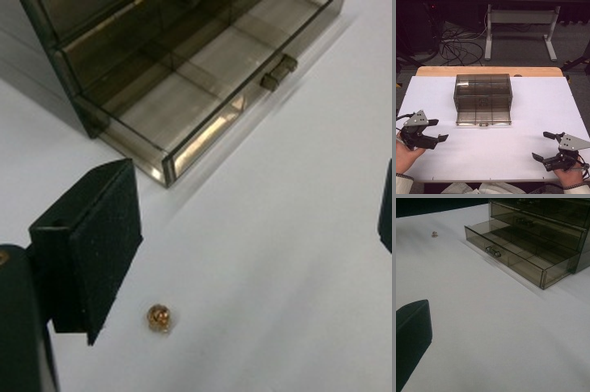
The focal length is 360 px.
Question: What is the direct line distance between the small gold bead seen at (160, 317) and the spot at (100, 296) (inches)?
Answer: ~4.2 inches.

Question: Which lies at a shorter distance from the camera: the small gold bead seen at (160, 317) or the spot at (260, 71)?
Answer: The small gold bead seen at (160, 317).

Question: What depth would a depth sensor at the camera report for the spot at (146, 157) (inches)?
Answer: ~8.8 inches.

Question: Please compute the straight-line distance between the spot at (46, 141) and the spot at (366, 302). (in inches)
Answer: ~9.0 inches.

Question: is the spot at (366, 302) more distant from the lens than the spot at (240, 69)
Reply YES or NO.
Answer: NO.

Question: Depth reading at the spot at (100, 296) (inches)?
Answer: ~3.2 inches.

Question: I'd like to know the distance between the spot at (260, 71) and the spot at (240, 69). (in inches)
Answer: ~1.7 inches.

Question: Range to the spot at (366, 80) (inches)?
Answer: ~10.4 inches.

